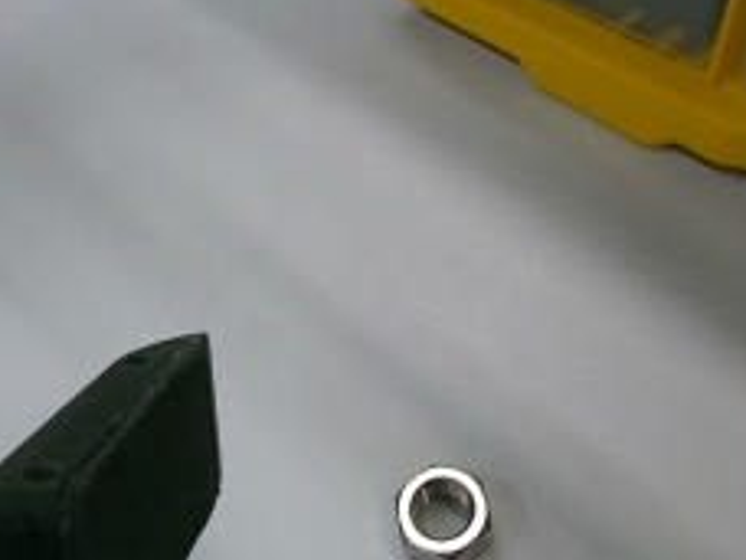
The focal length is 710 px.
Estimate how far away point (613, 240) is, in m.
0.21
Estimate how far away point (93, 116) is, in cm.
26.4
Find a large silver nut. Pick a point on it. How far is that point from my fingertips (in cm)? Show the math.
Where the fingertips would meet: at (483, 368), depth ≈ 11.2 cm
Large silver nut: at (440, 483), depth ≈ 16.8 cm
Forward = object depth - fingertip depth = 16.8 - 11.2 = 5.6 cm
Right of the fingertips ≈ -0.6 cm
Down from the fingertips ≈ 3.0 cm
Distance = sqrt(forward^2 + right^2 + down^2) = sqrt(5.6^2 + (-0.6)^2 + 3.0^2) = 6.4 cm
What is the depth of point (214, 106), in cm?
26.1
